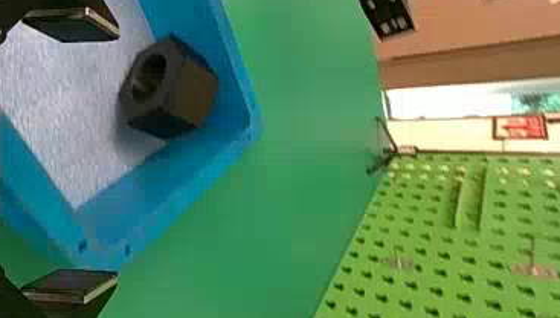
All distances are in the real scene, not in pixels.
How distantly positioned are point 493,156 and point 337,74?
0.576m

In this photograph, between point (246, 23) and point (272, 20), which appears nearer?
point (246, 23)

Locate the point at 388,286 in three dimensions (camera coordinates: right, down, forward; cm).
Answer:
(23.7, 27.9, 72.4)

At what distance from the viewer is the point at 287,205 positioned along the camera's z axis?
0.618 m

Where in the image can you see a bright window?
[559, 101]

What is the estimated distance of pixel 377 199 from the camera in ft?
3.215

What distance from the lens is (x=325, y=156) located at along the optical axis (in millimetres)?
742

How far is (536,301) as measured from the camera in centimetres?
60.9

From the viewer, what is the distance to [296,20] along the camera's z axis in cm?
63.8

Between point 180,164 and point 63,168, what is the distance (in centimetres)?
10.1

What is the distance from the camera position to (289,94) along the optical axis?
618 millimetres

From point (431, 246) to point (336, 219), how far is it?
0.753 ft

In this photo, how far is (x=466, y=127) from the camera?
1.378 meters

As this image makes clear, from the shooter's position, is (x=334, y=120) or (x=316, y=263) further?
(x=334, y=120)

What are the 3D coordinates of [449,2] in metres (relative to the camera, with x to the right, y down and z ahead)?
(1.059, -0.981, 2.051)

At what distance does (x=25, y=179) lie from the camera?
18.3cm

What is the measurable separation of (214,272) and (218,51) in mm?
306

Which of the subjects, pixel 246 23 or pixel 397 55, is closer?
pixel 246 23
